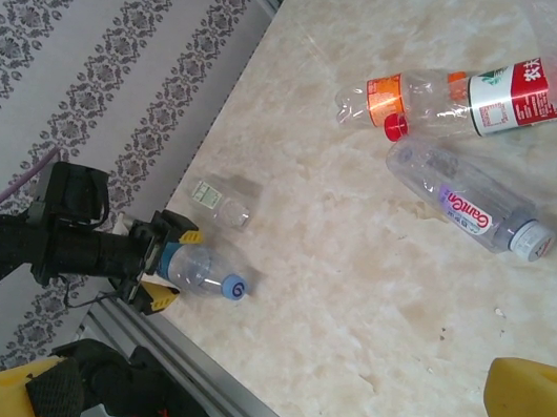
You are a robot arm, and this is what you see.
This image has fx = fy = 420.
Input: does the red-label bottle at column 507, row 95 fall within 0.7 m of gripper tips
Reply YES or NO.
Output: YES
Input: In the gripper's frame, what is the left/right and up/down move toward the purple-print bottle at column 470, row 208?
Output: 0.170 m right, 0.076 m down
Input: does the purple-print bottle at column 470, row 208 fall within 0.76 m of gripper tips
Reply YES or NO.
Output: YES
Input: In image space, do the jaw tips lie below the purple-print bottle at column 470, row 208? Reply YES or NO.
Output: YES
